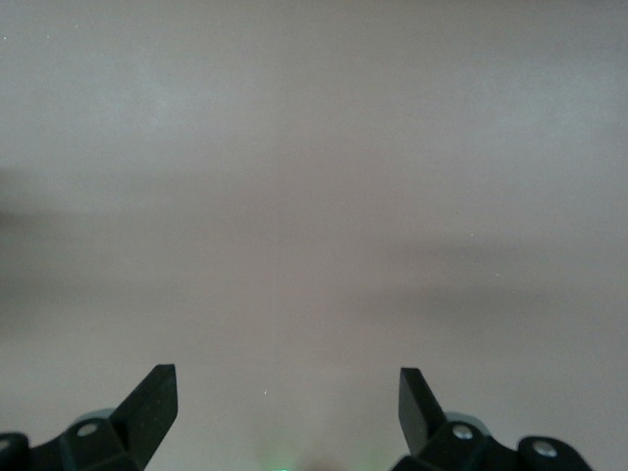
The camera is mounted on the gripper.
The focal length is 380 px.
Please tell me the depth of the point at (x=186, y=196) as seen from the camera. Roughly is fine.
Approx. 569 millimeters.
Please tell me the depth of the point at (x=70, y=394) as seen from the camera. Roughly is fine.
Approx. 636 millimeters.
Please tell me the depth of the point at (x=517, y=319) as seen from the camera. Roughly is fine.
Approx. 610 millimeters.
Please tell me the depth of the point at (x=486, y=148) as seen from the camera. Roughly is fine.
Approx. 557 millimeters.
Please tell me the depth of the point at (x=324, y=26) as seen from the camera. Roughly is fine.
Approx. 523 millimeters.
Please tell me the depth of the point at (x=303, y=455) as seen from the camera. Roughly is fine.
Approx. 661 millimeters.
